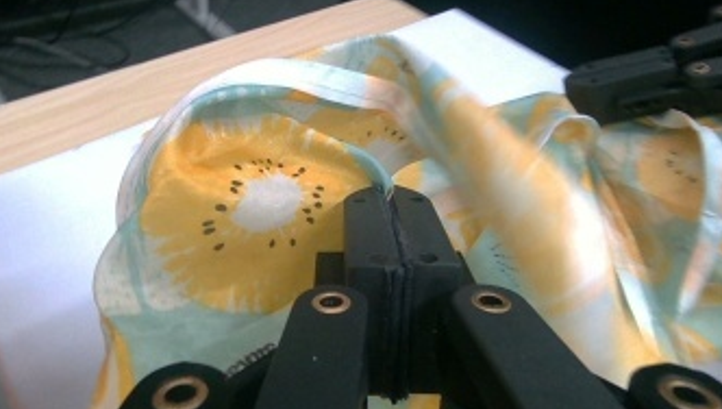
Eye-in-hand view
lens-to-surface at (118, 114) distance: 35.4 centimeters
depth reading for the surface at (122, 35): 167.9 centimeters
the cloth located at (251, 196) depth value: 12.2 centimeters
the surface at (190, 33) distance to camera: 175.9 centimeters
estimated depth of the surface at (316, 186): 12.9 centimeters
